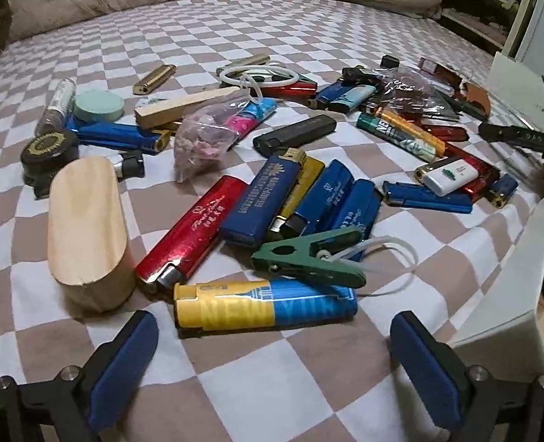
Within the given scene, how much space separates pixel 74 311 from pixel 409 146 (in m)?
0.274

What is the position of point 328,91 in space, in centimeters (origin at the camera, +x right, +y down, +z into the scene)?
(6.0, -13.8, 27.2)

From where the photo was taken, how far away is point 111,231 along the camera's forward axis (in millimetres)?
105

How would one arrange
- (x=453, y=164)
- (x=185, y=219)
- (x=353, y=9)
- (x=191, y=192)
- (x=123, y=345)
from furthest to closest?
(x=353, y=9) → (x=453, y=164) → (x=191, y=192) → (x=185, y=219) → (x=123, y=345)

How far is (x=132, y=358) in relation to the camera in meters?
0.080

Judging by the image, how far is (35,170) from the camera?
138mm

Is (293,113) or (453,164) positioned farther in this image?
(293,113)

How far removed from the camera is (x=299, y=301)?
0.365 feet

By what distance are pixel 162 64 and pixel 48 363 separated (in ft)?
1.162

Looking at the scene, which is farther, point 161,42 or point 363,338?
point 161,42

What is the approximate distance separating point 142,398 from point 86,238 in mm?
69

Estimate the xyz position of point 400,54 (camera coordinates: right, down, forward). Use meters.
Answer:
(0.273, -0.360, 0.475)

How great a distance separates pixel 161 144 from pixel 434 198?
0.668 ft

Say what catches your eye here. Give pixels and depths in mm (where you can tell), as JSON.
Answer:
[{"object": "yellow-blue lighter", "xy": [266, 302], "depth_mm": 108}, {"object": "white box", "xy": [507, 282]}]

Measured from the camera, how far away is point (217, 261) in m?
0.130

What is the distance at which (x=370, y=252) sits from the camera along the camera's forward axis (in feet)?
0.487

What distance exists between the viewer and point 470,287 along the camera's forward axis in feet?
0.431

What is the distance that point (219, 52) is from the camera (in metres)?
0.343
